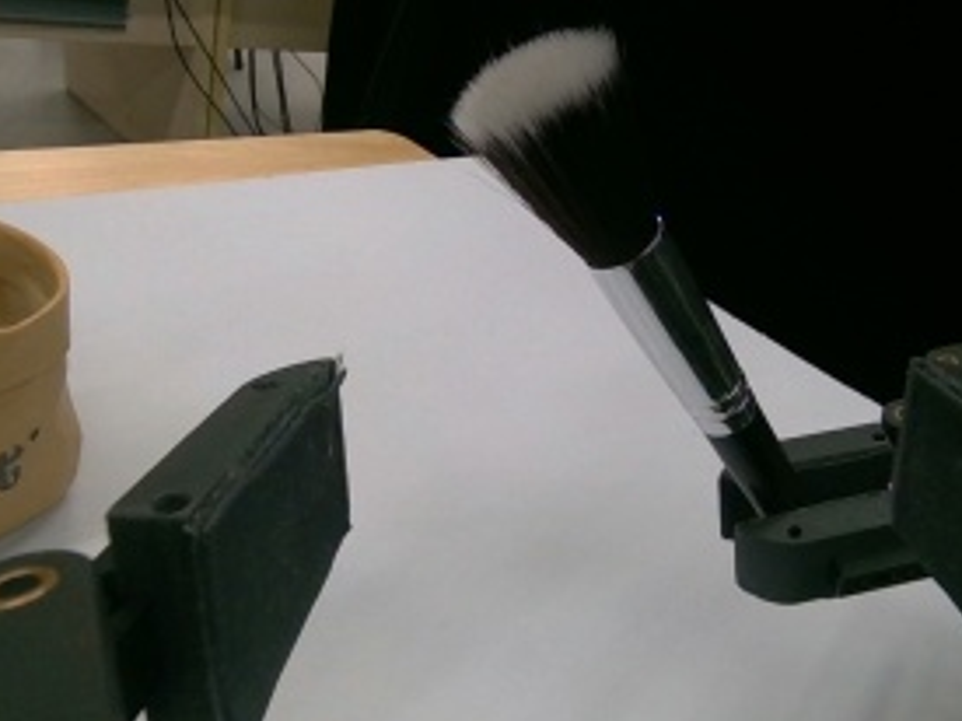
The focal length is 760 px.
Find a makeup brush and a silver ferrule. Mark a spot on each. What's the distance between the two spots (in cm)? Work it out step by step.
Makeup brush: at (543, 117), depth ~ 9.8 cm
Silver ferrule: at (659, 299), depth ~ 12.1 cm
Gap in the image plane ~ 2.8 cm
Depth gap = 12.1 - 9.8 = 2.3 cm
Straight-line distance = sqrt(gap in the image plane**2 + depth gap**2) = sqrt(2.8**2 + 2.3**2) = 3.6 cm
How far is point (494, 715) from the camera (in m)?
0.230
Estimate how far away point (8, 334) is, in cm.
19.1
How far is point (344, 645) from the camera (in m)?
0.233
